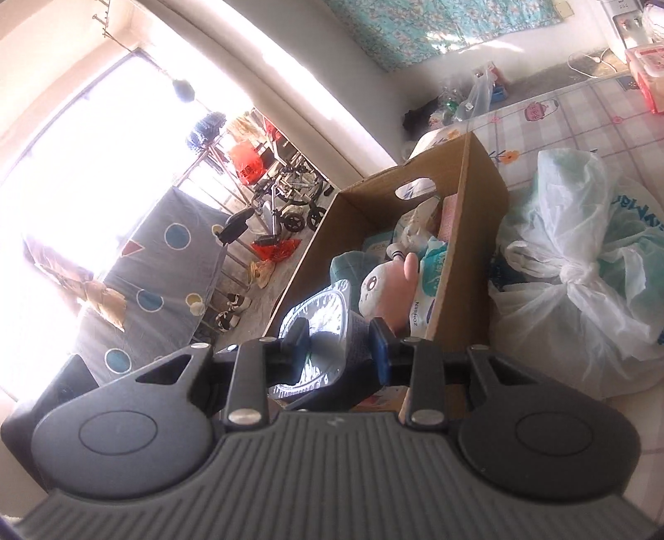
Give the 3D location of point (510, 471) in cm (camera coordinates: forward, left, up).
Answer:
(3.8, -3.0, -3.8)

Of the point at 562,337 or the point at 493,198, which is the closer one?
the point at 562,337

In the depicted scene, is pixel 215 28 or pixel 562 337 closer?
pixel 562 337

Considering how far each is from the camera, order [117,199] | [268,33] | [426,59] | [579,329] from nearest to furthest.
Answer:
[579,329]
[268,33]
[426,59]
[117,199]

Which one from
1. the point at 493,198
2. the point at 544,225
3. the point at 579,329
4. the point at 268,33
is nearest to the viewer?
the point at 579,329

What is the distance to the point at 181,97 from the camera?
6.836 feet

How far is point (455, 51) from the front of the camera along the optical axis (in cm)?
148.3

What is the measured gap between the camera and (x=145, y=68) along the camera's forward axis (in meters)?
2.286

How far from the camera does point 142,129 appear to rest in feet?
7.451

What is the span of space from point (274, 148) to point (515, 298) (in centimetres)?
197.9

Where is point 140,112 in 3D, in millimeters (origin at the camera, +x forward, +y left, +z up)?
(2265, 1857, 1334)

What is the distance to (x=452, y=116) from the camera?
5.312 feet

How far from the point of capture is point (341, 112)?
1.599m

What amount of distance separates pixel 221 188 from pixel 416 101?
5.845ft

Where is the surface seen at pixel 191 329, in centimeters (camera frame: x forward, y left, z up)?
(225.3, 117.2, -60.2)

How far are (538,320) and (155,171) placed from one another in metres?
2.867

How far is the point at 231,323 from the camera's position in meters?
2.304

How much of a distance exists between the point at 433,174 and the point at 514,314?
0.292m

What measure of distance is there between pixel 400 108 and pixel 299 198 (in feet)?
3.239

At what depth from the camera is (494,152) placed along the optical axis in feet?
1.658

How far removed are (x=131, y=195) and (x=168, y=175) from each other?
1.253 ft

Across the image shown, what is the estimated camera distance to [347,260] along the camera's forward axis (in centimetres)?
47.1

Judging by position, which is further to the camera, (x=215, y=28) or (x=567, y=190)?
(x=215, y=28)
